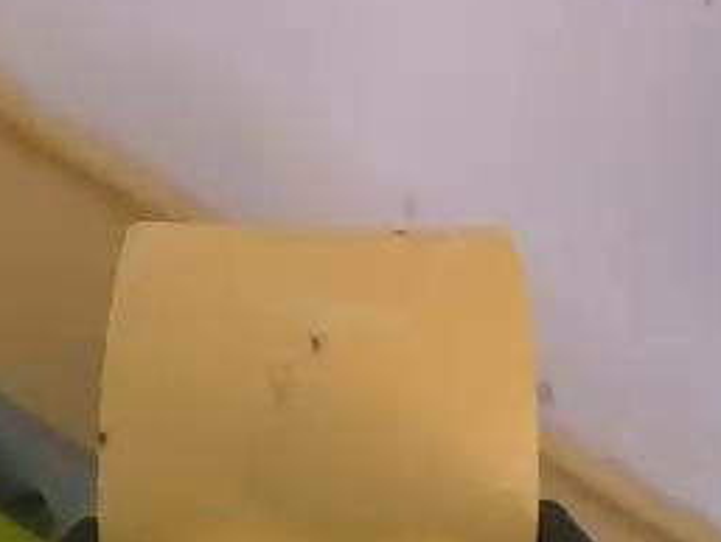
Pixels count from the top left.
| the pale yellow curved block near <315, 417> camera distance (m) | 0.082 |
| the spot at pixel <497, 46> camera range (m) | 0.185 |
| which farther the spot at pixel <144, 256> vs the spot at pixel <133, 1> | spot at pixel <133, 1> |
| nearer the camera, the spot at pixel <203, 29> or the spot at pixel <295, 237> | spot at pixel <295, 237> |
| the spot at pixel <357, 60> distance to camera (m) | 0.182 |
